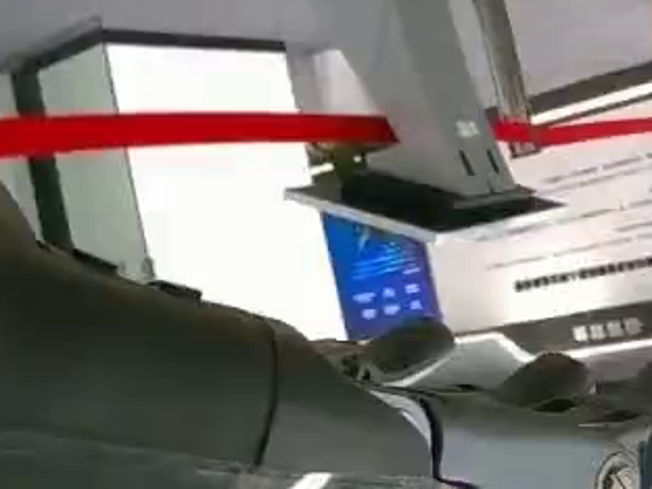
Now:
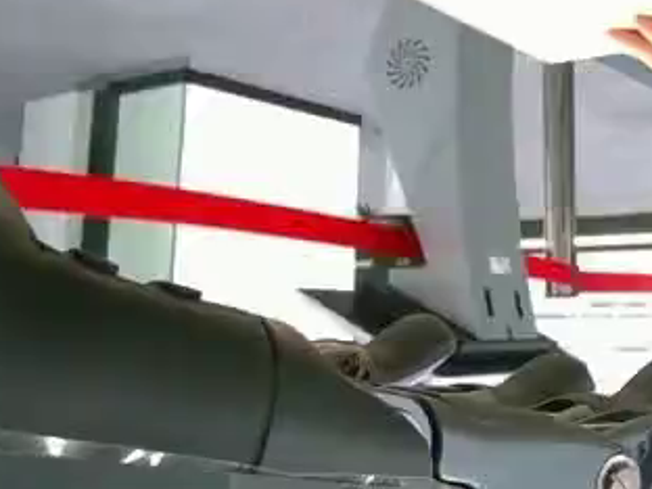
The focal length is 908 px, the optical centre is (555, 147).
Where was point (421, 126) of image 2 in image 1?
[362, 11]
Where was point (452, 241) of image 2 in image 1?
[418, 111]
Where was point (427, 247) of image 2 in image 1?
[395, 123]
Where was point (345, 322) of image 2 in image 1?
[337, 207]
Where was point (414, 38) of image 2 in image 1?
out of view
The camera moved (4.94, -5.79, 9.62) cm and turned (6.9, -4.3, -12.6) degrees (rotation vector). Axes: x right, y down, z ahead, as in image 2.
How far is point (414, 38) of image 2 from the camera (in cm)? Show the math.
Same point in image 1: out of view, so can't triangulate
Depth ≈ 160.2 cm
